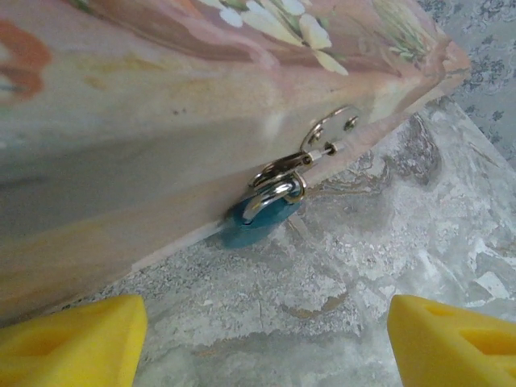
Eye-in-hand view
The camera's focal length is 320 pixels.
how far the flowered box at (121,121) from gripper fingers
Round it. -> About 7 cm.
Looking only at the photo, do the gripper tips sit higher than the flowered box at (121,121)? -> No.
